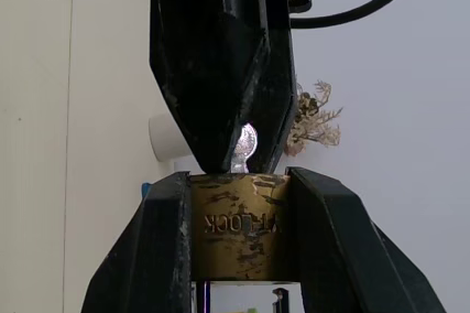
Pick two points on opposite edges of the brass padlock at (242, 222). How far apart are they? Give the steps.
True size ~ 2.2 cm
Endpoints: (242, 173), (243, 280)
Apparent size = sqrt((243 - 242)**2 + (280 - 173)**2) = 107 px
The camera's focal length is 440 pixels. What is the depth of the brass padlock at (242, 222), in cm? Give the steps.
Distance = focal length * true size / apparent size = 440 * 2.2 / 107 = 9.0 cm
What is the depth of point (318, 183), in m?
0.087
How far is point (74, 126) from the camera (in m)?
0.400
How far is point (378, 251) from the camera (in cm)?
6.6
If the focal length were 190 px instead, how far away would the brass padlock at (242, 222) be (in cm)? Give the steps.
Distance = focal length * true size / apparent size = 190 * 2.2 / 107 = 3.9 cm
